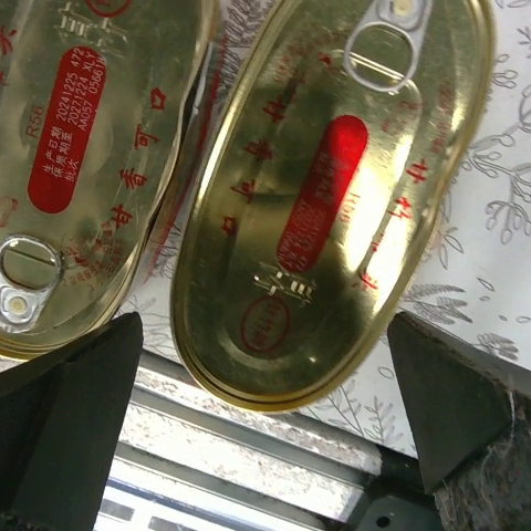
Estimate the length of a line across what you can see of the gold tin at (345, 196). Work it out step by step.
Physical size ≈ 7.2 cm
Endpoints: (214, 141), (431, 232)
Size in the image = √((431 - 214)² + (232 - 141)²) = 235 px
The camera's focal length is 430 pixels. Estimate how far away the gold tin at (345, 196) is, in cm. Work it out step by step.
Distance = focal length · physical size / size in the image = 430 · 7.2 / 235 = 13.2 cm
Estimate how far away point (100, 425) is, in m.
0.113
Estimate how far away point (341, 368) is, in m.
0.144
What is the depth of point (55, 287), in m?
0.138
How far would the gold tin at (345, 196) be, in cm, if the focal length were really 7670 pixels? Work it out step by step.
Distance = focal length · physical size / size in the image = 7670 · 7.2 / 235 = 235.0 cm
